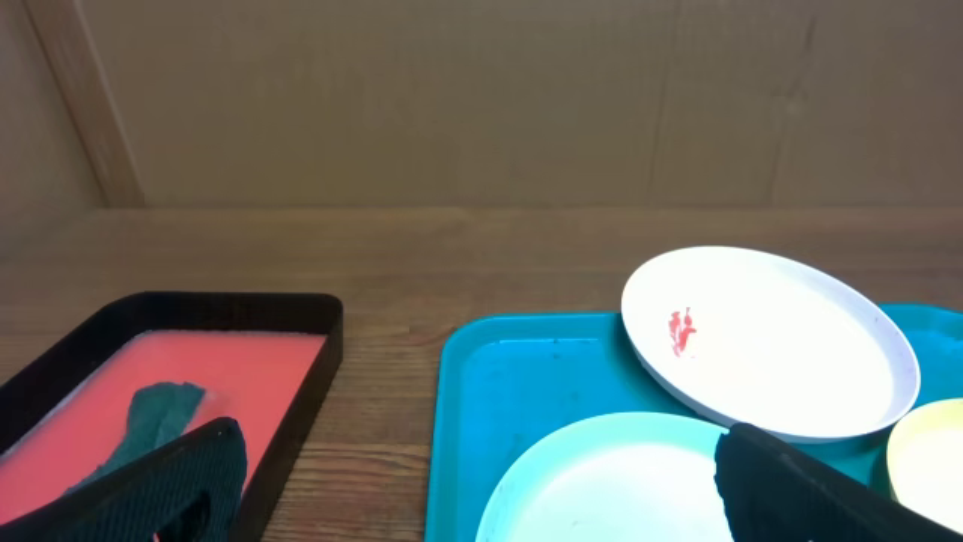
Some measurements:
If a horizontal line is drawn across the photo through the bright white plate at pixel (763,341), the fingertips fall below it.
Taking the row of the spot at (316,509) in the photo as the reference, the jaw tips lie above it.
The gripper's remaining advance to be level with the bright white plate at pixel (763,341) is 0.219 m.
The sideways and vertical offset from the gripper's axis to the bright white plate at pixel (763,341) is 0.199 m to the right and 0.124 m down.
